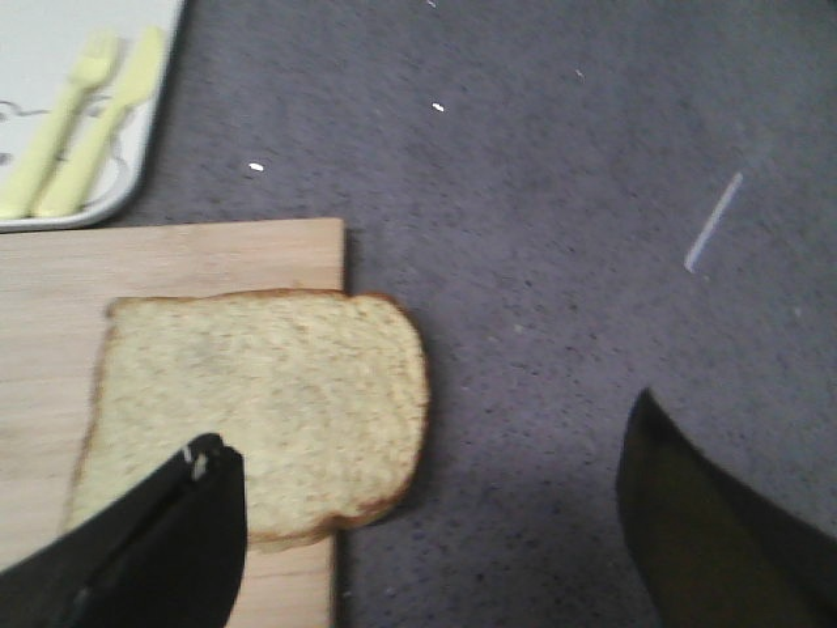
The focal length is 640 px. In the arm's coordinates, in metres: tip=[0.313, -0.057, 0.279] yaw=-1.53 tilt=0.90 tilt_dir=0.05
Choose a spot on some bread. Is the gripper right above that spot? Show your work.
Bread: pixel (309, 380)
Spot straight below the gripper: (441, 597)
Gap right in the picture ≈ -0.057 m
Gap up in the picture ≈ 0.086 m
Picture right, in the arm's axes = (cos(yaw), sin(yaw)) = (cos(-1.53), sin(-1.53)) = (0.041, -0.999)
Picture up, in the arm's axes = (-sin(yaw), cos(yaw)) = (0.999, 0.041)
Move = gap right × picture right + gap up × picture up = -0.057 × (0.041, -0.999) + 0.086 × (0.999, 0.041) = (0.084, 0.060) m
New position = tip + move = (0.313, -0.057) + (0.084, 0.060) = (0.397, 0.003) m
Length of the move = √(0.084² + 0.060²) = 0.103 m
Lined up (within 0.02 m)? 0.103 ≥ 0.02, so no
